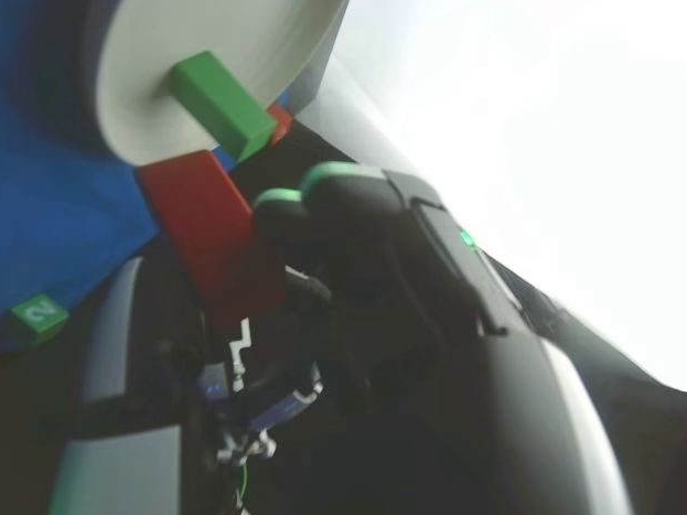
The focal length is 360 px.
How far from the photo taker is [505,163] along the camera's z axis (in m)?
0.474

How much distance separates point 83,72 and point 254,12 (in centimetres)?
13.9

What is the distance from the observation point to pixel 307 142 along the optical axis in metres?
0.565

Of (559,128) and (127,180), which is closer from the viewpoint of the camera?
(127,180)

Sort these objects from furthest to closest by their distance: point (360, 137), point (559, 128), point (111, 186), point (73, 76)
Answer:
point (360, 137), point (559, 128), point (111, 186), point (73, 76)

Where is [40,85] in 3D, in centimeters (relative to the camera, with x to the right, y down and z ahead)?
(-13.0, -7.4, 16.5)

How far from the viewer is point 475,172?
51.2 cm

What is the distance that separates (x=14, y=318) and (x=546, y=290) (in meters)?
0.642

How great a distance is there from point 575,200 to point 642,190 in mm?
74

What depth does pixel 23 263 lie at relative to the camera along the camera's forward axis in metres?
0.268

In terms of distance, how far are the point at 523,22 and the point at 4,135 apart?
412mm

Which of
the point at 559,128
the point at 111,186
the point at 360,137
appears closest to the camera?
the point at 111,186

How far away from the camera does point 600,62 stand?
337 millimetres

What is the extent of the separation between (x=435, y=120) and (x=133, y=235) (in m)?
0.387

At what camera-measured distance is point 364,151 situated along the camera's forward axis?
0.604 metres

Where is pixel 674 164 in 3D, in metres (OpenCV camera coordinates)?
(0.352, -0.099, 0.360)

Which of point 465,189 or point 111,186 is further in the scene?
point 465,189

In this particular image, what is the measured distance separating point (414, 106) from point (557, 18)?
194 millimetres

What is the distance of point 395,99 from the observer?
0.502m

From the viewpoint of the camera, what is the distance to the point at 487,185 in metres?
0.515

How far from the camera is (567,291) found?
56.9 centimetres

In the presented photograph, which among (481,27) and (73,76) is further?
(481,27)

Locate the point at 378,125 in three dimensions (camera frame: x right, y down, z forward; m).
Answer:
(0.053, -0.198, 0.550)
